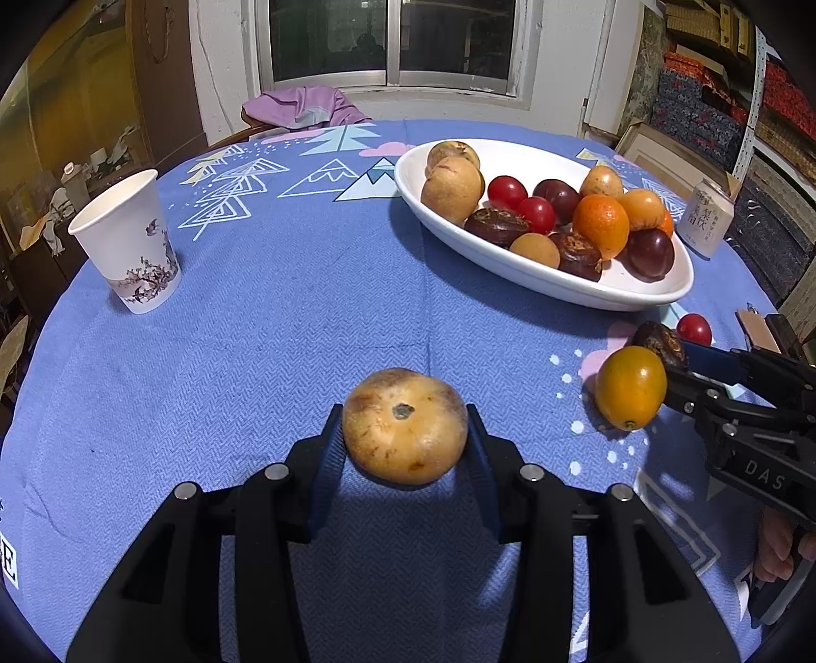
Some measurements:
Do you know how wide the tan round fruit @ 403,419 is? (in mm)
43
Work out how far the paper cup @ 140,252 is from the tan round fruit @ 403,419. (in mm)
184
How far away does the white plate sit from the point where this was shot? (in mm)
127
